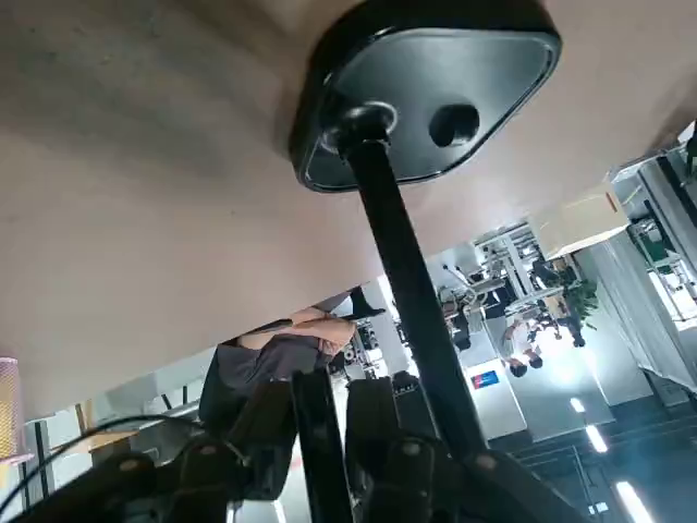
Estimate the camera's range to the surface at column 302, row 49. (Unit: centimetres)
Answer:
The surface at column 302, row 49 sits about 16.8 cm away.
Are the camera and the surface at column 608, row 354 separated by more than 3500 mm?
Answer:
yep
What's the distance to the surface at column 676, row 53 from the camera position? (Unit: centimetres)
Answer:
The depth is 27.7 cm.
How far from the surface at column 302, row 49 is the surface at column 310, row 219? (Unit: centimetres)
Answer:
Straight line: 17.8 cm.
